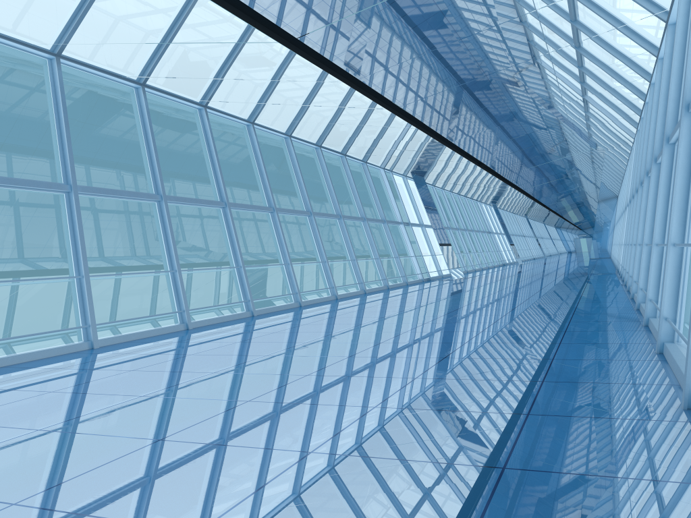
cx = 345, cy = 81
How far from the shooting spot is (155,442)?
3378 millimetres

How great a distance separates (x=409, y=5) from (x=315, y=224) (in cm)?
1008

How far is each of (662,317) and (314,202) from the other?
3377 cm

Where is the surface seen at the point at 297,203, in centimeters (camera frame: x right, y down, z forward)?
(-324, 822, 3840)

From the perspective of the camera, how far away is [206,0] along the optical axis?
5816 mm

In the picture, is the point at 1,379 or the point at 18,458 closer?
the point at 18,458

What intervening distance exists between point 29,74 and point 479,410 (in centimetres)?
5832

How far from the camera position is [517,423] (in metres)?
3.34

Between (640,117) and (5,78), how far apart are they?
54.6 m

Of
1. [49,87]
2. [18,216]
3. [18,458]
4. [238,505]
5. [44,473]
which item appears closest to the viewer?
[238,505]

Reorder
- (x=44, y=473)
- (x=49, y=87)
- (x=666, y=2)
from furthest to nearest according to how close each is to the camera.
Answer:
(x=49, y=87)
(x=666, y=2)
(x=44, y=473)

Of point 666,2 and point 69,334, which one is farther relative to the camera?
point 69,334

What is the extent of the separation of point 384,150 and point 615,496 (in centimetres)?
1485

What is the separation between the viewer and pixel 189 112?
47.5 metres

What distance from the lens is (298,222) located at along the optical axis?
3756 cm

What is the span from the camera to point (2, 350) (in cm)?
4644

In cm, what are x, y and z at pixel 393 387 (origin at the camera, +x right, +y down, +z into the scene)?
(38, 239, 445)

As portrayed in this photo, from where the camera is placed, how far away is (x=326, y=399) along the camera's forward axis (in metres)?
4.18

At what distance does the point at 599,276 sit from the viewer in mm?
18725

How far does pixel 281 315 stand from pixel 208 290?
32.1 meters

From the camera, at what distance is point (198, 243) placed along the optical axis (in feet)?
138

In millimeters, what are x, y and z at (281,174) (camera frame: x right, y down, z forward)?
(-4520, 6616, 40496)

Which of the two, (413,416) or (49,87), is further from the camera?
(49,87)
